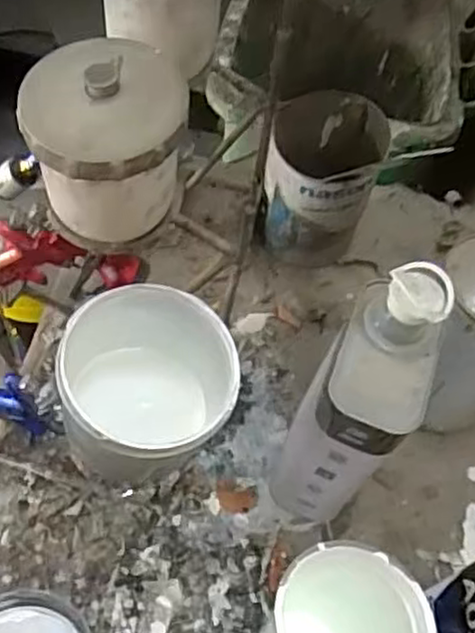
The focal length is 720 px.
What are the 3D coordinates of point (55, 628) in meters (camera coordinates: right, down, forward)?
(-0.133, 0.227, 0.511)

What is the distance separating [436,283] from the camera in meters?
0.48

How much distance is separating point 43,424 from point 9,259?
0.486 ft

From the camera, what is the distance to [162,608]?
54.2cm

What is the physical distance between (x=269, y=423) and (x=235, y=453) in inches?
1.79

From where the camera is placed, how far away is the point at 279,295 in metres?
0.72

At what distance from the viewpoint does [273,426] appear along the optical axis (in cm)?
65.1

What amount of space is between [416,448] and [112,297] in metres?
0.37

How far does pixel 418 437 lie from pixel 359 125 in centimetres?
28.6

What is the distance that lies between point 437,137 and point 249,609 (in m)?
0.84

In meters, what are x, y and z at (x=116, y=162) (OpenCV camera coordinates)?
(-0.069, -0.087, 0.404)

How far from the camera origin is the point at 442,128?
1159 millimetres

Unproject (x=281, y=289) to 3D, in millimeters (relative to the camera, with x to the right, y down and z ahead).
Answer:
(40, -27, 728)

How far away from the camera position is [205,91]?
1156mm

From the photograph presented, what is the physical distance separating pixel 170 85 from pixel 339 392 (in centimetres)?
21.7

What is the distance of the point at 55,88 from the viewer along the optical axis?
1.367 feet

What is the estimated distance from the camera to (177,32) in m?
0.55

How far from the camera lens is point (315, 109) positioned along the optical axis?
67.9 cm
